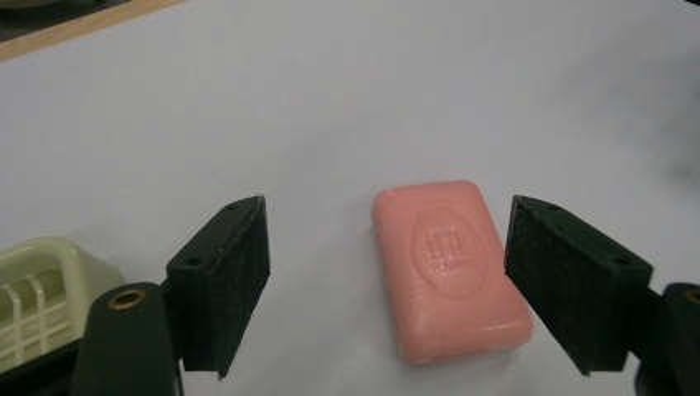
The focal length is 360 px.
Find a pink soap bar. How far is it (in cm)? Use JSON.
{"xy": [458, 301], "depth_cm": 14.0}
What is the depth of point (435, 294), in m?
0.14
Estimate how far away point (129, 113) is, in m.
0.24
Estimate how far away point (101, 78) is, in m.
0.26
